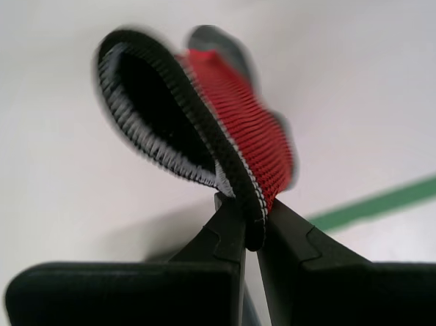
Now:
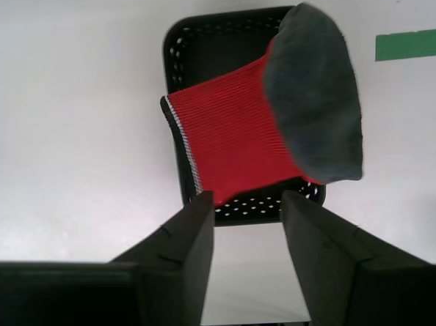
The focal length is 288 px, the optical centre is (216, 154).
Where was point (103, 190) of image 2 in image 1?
out of view
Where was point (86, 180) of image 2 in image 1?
out of view
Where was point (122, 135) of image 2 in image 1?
out of view
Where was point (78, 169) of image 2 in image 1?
out of view
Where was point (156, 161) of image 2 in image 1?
out of view
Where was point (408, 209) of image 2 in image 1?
out of view
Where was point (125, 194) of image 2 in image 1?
out of view
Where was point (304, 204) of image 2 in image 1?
on the gripper
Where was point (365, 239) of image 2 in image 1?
on the gripper
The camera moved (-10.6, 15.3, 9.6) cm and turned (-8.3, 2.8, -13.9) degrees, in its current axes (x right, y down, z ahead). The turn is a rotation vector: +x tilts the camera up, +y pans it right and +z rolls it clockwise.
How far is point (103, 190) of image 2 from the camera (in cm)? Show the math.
In image 1: out of view, so can't triangulate
Estimated depth ~ 29.2 cm
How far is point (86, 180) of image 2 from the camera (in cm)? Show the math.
In image 1: out of view, so can't triangulate
Estimated depth ~ 29.2 cm
